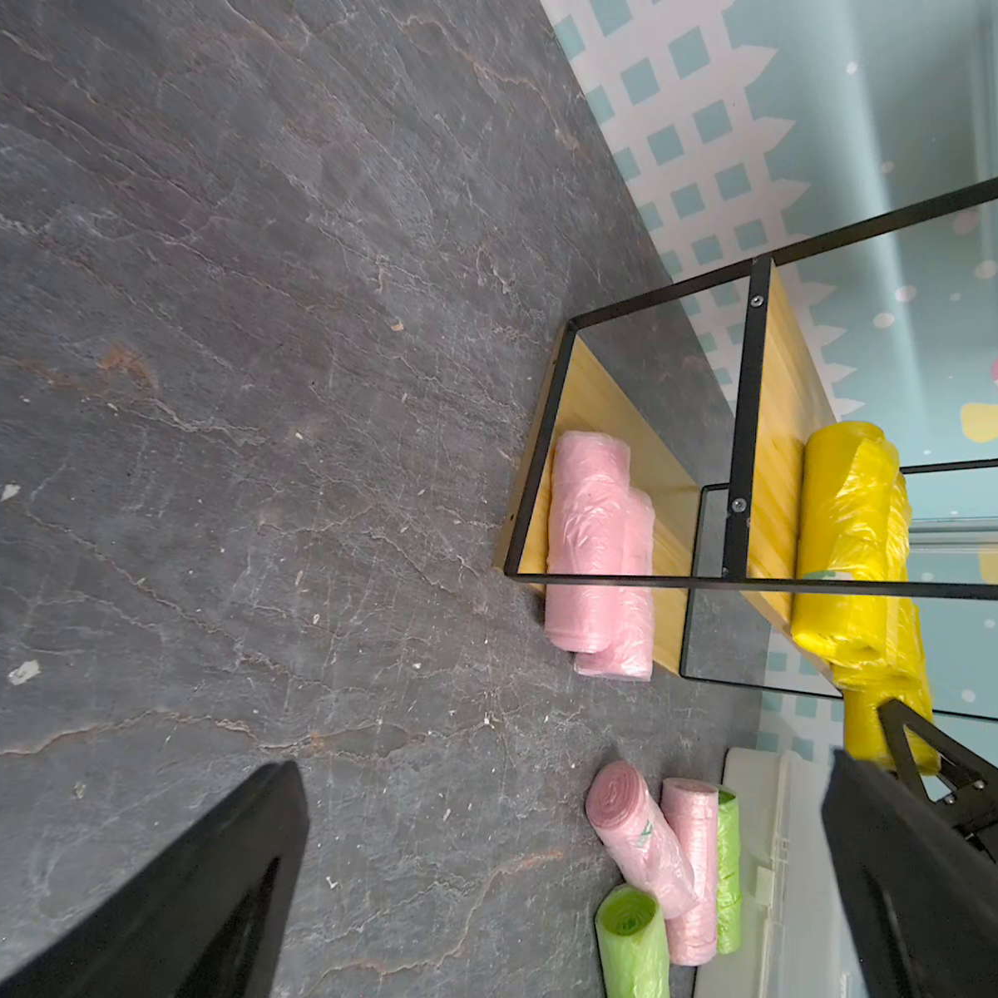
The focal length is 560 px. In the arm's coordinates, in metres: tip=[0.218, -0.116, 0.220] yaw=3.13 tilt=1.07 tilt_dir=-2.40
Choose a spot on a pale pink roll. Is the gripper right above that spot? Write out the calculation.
Pale pink roll: at (624, 816)
Where the gripper would land: (131, 681)
Offset right in the picture ≈ 0.319 m
Offset up in the picture ≈ -0.128 m
Picture right, in the arm's axes = (cos(yaw), sin(yaw)) = (cos(3.13), sin(3.13)) = (-1.000, 0.012)
Picture up, in the arm's axes = (-sin(yaw), cos(yaw)) = (-0.012, -1.000)
Move = offset right · picture right + offset up · picture up = 0.319 · (-1.000, 0.012) + (-0.128) · (-0.012, -1.000) = (-0.317, 0.132) m
Target = tip + move = (0.218, -0.116) + (-0.317, 0.132) = (-0.099, 0.016) m
Length of the move = √((-0.317)² + 0.132²) = 0.343 m
Lined up (within 0.02 m)? 0.343 ≥ 0.02, so no
